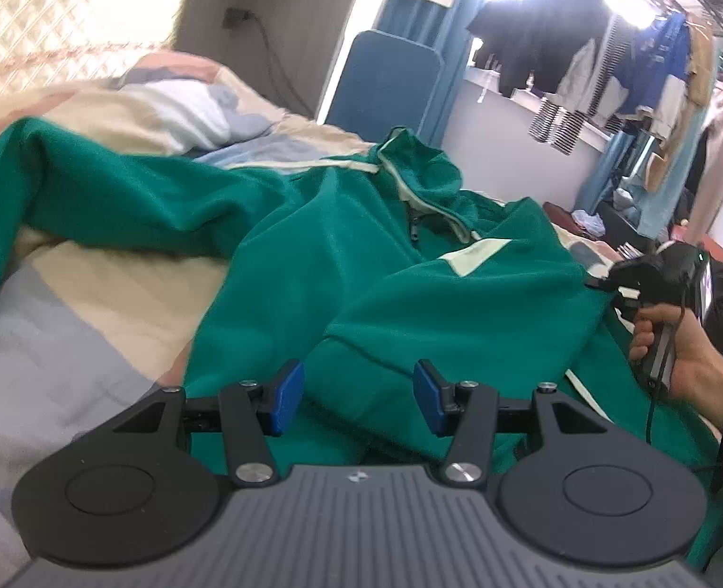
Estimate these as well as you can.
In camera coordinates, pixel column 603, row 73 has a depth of 48.8 in.
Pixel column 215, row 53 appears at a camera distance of 40.2 in.
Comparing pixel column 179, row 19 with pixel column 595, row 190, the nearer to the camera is pixel column 179, row 19.
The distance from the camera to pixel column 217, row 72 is 23.6 in.
